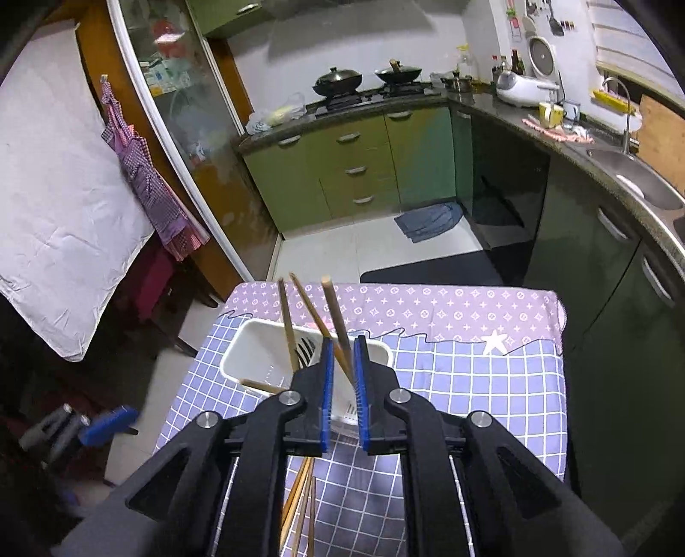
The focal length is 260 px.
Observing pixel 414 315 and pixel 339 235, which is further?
pixel 339 235

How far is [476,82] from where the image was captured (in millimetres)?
1286

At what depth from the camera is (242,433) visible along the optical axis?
6.8cm

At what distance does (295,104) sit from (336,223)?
0.91 metres

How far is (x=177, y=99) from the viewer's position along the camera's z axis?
84.6 centimetres

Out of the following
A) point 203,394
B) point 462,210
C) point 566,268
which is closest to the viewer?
point 203,394

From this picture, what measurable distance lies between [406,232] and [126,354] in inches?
86.47

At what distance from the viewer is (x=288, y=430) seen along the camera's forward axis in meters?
0.07

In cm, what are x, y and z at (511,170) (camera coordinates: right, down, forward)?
(68.5, -45.2, 82.3)

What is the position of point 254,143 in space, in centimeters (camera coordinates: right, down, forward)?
(-51.5, -83.7, 136.4)

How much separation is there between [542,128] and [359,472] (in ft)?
3.52

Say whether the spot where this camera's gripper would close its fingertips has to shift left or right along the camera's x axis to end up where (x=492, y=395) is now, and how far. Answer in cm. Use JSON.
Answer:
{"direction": "right", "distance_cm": 18.9}

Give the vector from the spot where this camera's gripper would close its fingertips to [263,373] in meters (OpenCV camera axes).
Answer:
(-0.083, 0.058, 0.129)

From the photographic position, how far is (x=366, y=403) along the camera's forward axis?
0.08 metres

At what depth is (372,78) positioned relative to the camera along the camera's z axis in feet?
4.87

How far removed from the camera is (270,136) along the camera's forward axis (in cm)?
134.5

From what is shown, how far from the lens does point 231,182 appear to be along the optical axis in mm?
1337

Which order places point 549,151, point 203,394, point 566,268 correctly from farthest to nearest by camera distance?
1. point 566,268
2. point 549,151
3. point 203,394

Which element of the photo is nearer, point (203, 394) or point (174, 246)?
point (203, 394)

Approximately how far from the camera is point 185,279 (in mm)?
1439

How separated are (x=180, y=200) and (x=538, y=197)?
148.1cm

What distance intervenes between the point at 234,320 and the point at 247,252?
1029mm

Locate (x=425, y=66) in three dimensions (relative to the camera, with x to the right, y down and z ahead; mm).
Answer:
(622, -1592, 1372)

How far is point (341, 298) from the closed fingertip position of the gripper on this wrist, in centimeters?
31.6

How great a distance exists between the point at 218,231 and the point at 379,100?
116.7 cm

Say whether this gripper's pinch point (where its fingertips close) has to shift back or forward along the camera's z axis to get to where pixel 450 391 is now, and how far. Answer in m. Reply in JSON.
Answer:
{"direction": "forward", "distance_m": 0.163}
